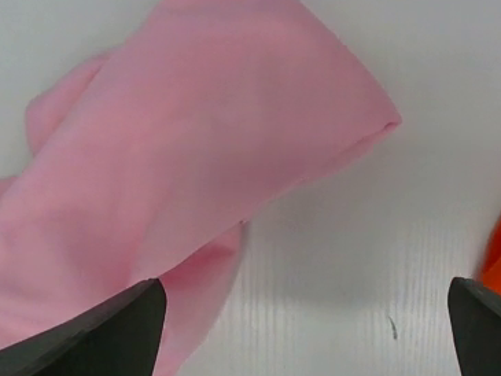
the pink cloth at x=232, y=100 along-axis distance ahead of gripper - 16.2 cm
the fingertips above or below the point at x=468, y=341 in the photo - above
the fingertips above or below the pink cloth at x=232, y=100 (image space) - below
